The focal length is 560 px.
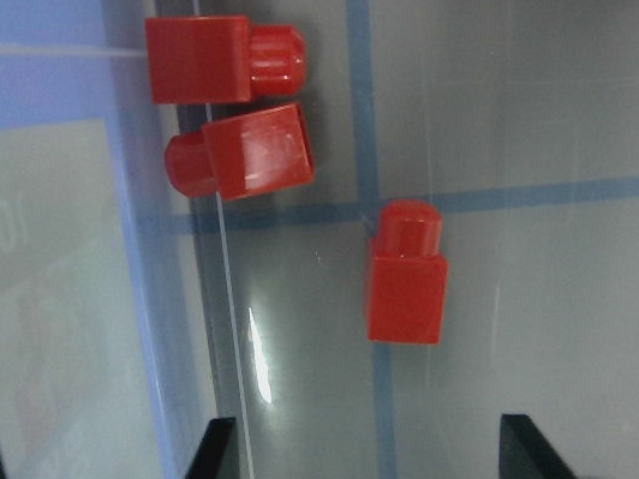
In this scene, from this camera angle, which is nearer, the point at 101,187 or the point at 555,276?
the point at 101,187

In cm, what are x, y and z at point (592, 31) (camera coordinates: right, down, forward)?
(11.7, -8.9, 23.8)

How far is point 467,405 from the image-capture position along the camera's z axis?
285 millimetres

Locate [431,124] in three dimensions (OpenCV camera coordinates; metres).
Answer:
(0.050, -0.051, 0.247)

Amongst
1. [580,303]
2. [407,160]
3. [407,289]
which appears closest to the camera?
[407,289]

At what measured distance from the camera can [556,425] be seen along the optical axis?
289mm

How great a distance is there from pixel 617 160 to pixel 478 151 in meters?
0.065

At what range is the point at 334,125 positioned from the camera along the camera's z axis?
0.247 m

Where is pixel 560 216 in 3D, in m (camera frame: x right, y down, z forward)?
(0.113, -0.011, 0.260)

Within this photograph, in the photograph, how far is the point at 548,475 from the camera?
11.8 cm

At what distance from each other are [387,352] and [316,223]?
0.075m

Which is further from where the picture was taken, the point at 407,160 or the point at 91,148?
the point at 407,160

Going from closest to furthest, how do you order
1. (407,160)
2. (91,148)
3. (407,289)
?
(91,148), (407,289), (407,160)

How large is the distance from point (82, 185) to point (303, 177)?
81mm

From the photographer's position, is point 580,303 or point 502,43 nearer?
point 502,43

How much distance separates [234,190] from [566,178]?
5.97 inches

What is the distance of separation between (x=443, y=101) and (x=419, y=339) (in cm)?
10.4

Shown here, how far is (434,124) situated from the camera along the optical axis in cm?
24.7

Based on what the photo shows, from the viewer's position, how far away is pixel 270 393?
281mm

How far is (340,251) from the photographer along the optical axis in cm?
26.2

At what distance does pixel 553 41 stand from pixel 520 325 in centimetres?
13.3

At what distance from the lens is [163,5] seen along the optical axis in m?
0.232

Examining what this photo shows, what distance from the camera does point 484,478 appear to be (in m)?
0.297
